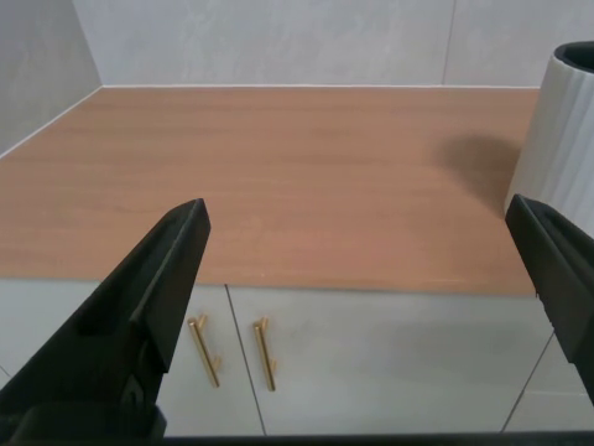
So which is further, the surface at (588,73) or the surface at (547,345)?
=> the surface at (547,345)
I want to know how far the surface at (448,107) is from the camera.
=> 78.2 cm
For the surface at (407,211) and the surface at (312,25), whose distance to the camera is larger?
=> the surface at (312,25)
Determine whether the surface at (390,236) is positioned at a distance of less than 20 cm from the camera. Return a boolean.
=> false
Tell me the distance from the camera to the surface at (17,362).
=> 64.4 cm
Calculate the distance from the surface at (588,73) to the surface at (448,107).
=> 46.2 cm
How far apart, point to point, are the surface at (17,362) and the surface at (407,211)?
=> 63.4 cm
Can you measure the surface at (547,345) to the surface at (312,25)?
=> 72.5 cm
